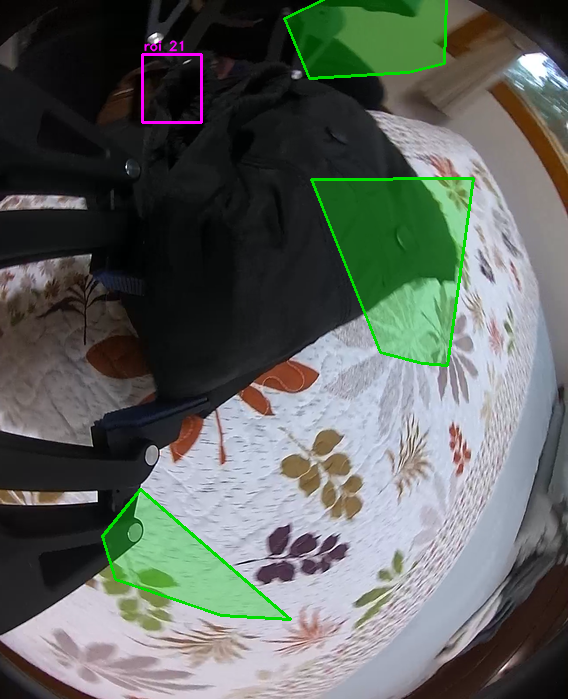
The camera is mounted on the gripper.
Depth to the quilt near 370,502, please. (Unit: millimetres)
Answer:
approximately 211 mm
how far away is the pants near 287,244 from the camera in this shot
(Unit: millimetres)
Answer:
approximately 102 mm
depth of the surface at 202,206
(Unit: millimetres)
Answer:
approximately 89 mm
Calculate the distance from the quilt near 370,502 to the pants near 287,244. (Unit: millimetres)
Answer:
approximately 233 mm
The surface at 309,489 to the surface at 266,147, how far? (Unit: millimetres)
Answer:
approximately 228 mm
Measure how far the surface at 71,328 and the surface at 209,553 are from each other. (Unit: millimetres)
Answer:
approximately 179 mm
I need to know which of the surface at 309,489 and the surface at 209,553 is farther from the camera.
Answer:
the surface at 309,489
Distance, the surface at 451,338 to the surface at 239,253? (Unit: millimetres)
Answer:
approximately 355 mm
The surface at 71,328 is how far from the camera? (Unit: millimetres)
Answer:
approximately 136 mm
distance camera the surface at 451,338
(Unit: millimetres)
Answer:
approximately 321 mm
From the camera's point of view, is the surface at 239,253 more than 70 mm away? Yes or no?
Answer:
yes
